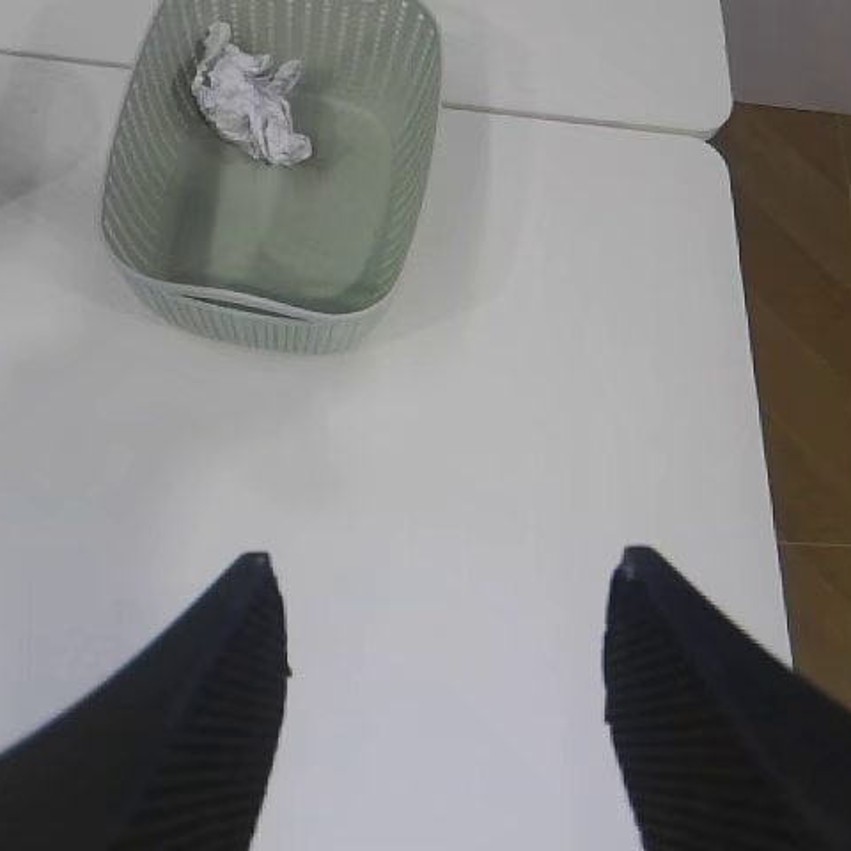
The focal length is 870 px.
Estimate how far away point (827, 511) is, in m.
1.29
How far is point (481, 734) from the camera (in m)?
0.46
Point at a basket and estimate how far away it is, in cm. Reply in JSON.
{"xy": [165, 233], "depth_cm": 50.0}
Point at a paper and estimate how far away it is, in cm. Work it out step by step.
Pixel: (250, 93)
Edge pixels: (232, 143), (274, 65)
Size in pixels = √((274 - 232)² + (143 - 65)²) = 89 px
True size ≈ 5.4 cm
Depth = focal length · true size / size in pixels = 870 · 5.4 / 89 = 52.8 cm
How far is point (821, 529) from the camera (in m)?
1.28
